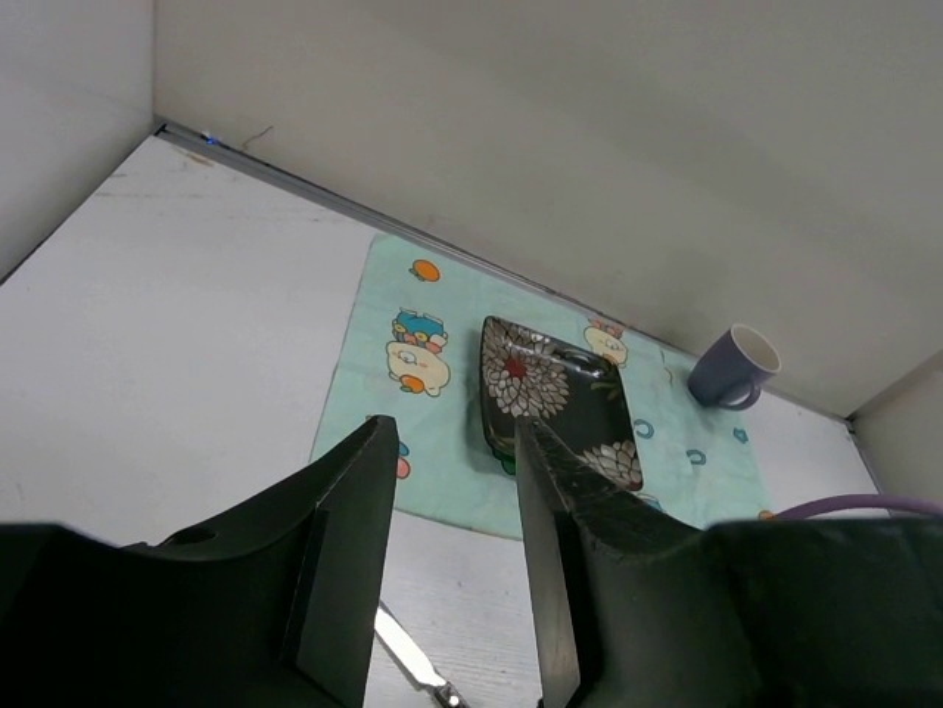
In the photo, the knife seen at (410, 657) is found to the left of the gripper.
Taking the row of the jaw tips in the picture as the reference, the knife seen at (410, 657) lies below it.
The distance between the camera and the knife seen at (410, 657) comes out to 41.9 centimetres.
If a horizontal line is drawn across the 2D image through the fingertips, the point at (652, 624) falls below it.
